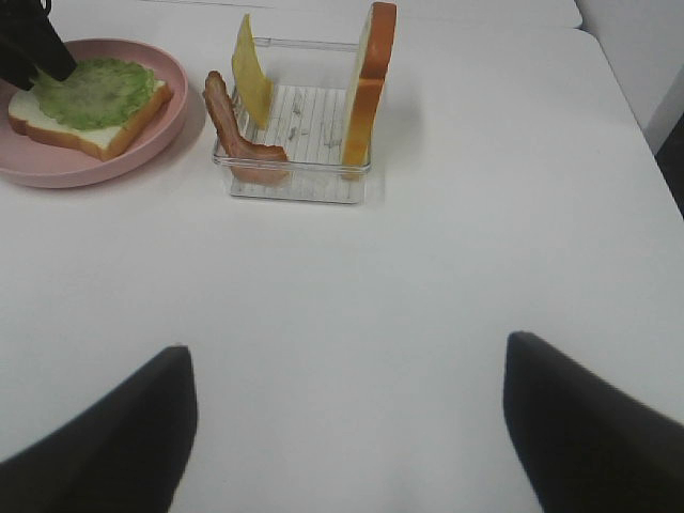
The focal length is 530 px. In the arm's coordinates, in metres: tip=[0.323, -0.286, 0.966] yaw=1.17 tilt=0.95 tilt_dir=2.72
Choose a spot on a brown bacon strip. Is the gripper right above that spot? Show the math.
Brown bacon strip: at (219, 106)
Where the gripper would land: (320, 512)
Error right in the picture ≈ -0.088 m
Error up in the picture ≈ 0.294 m
Picture right, in the arm's axes = (cos(yaw), sin(yaw)) = (cos(1.17), sin(1.17)) = (0.390, 0.921)
Picture up, in the arm's axes = (-sin(yaw), cos(yaw)) = (-0.921, 0.390)
Move = error right · picture right + error up · picture up = -0.088 · (0.390, 0.921) + 0.294 · (-0.921, 0.390) = (-0.305, 0.034) m
Target = tip + move = (0.323, -0.286) + (-0.305, 0.034) = (0.018, -0.252) m
Length of the move = √((-0.305)² + 0.034²) = 0.307 m
Lined up (within 0.02 m)? 0.307 ≥ 0.02, so no
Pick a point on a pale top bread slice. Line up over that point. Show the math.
Pale top bread slice: at (103, 143)
Where the gripper would land: (320, 512)
Error right in the picture ≈ -0.197 m
Error up in the picture ≈ 0.296 m
Picture right, in the arm's axes = (cos(yaw), sin(yaw)) = (cos(1.17), sin(1.17)) = (0.390, 0.921)
Picture up, in the arm's axes = (-sin(yaw), cos(yaw)) = (-0.921, 0.390)
Move = error right · picture right + error up · picture up = -0.197 · (0.390, 0.921) + 0.296 · (-0.921, 0.390) = (-0.349, -0.066) m
Target = tip + move = (0.323, -0.286) + (-0.349, -0.066) = (-0.026, -0.352) m
Length of the move = √((-0.349)² + (-0.066)²) = 0.355 m
Lined up before the move (within 0.02 m)? 0.355 ≥ 0.02, so no
